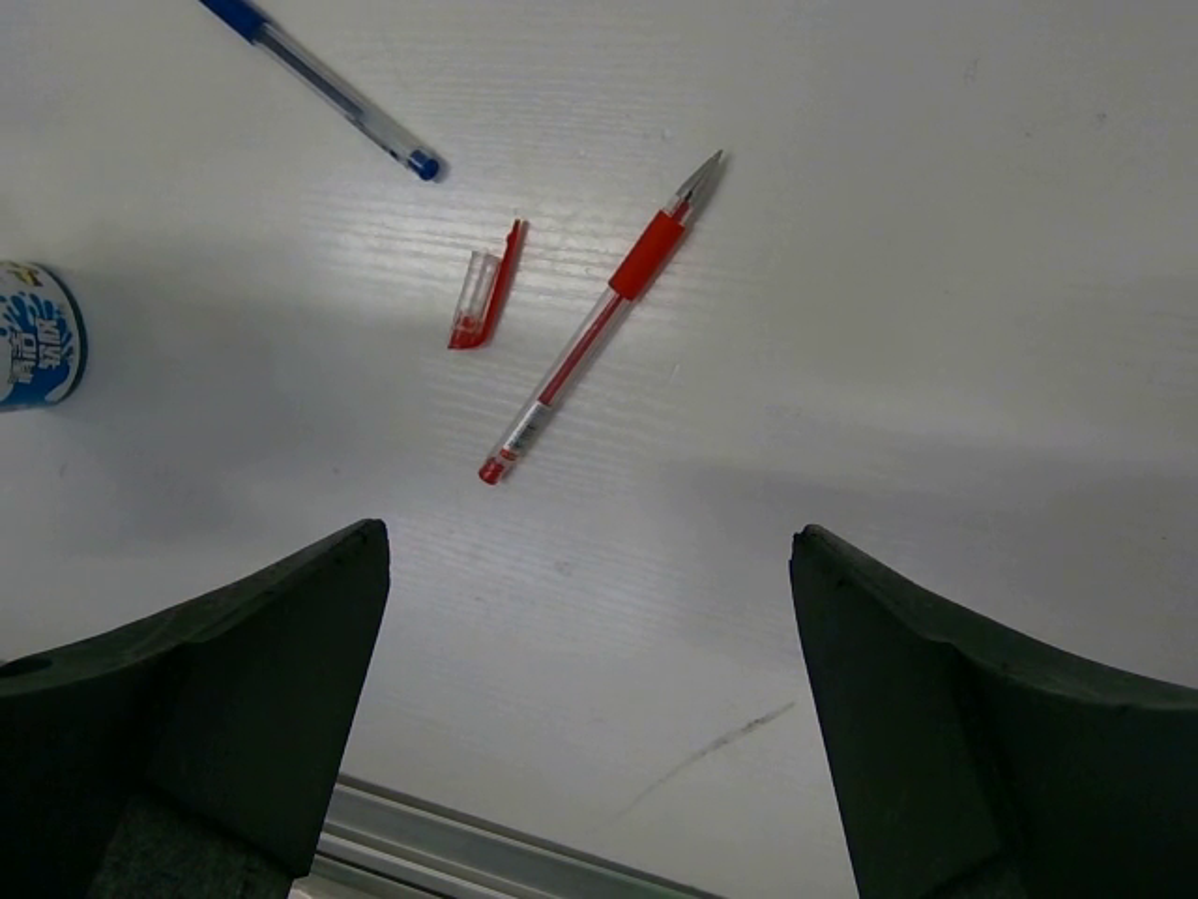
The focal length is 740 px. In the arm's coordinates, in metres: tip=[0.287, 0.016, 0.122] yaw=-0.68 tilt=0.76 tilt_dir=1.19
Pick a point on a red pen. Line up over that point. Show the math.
Red pen: at (646, 261)
Spot straight below the gripper: (685, 454)
Offset right in the picture ≈ -0.012 m
Offset up in the picture ≈ 0.064 m
Picture right, in the arm's axes = (cos(yaw), sin(yaw)) = (cos(-0.68), sin(-0.68)) = (0.778, -0.629)
Picture up, in the arm's axes = (-sin(yaw), cos(yaw)) = (0.629, 0.778)
Move = offset right × picture right + offset up × picture up = -0.012 × (0.778, -0.629) + 0.064 × (0.629, 0.778) = (0.031, 0.057) m
Target = tip + move = (0.287, 0.016) + (0.031, 0.057) = (0.318, 0.073) m
Distance to move = √(0.031² + 0.057²) = 0.065 m
Lined up to begin with (within 0.02 m)? 0.065 ≥ 0.02, so no
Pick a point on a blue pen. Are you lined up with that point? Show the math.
Blue pen: at (377, 122)
Spot straight below the gripper: (685, 454)
Offset right in the picture ≈ -0.110 m
Offset up in the picture ≈ 0.114 m
Picture right, in the arm's axes = (cos(yaw), sin(yaw)) = (cos(-0.68), sin(-0.68)) = (0.778, -0.629)
Picture up, in the arm's axes = (-sin(yaw), cos(yaw)) = (0.629, 0.778)
Move = offset right × picture right + offset up × picture up = -0.110 × (0.778, -0.629) + 0.114 × (0.629, 0.778) = (-0.014, 0.158) m
Target = tip + move = (0.287, 0.016) + (-0.014, 0.158) = (0.273, 0.174) m
Distance to move = √((-0.014)² + 0.158²) = 0.159 m
Lined up (within 0.02 m)? 0.159 ≥ 0.02, so no
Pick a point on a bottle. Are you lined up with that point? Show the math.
Bottle: at (43, 338)
Spot straight below the gripper: (685, 454)
Offset right in the picture ≈ -0.263 m
Offset up in the picture ≈ 0.039 m
Picture right, in the arm's axes = (cos(yaw), sin(yaw)) = (cos(-0.68), sin(-0.68)) = (0.778, -0.629)
Picture up, in the arm's axes = (-sin(yaw), cos(yaw)) = (0.629, 0.778)
Move = offset right × picture right + offset up × picture up = -0.263 × (0.778, -0.629) + 0.039 × (0.629, 0.778) = (-0.180, 0.196) m
Target = tip + move = (0.287, 0.016) + (-0.180, 0.196) = (0.107, 0.212) m
Distance to move = √((-0.180)² + 0.196²) = 0.266 m
Lined up (within 0.02 m)? 0.266 ≥ 0.02, so no
